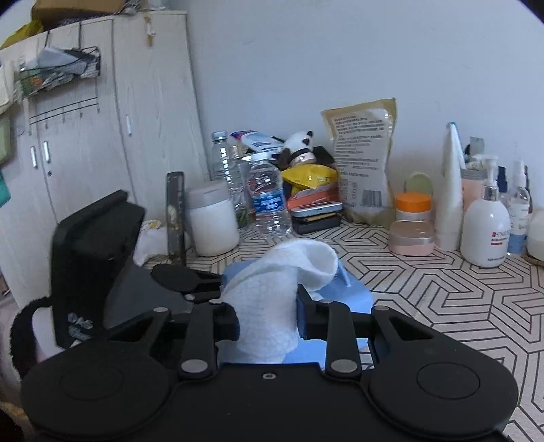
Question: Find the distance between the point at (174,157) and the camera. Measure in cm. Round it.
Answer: around 103 cm

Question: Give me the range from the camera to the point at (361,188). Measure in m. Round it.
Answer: around 0.42 m

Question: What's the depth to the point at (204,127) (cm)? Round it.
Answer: around 106 cm

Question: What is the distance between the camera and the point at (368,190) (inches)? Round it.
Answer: around 16 in

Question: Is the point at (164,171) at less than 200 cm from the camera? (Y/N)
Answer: Y

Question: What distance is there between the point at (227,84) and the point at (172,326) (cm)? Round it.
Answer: around 99 cm

